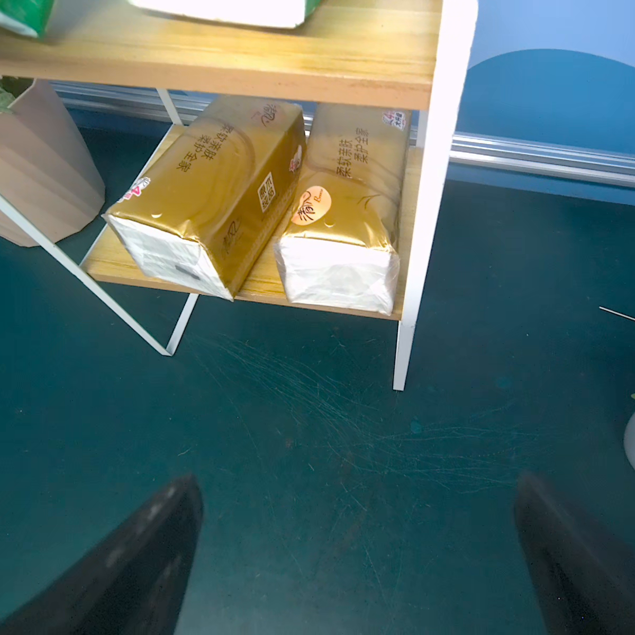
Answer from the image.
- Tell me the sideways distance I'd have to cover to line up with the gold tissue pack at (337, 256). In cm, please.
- 1.1 cm left
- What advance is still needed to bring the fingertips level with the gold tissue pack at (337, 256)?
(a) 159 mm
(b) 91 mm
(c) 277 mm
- a
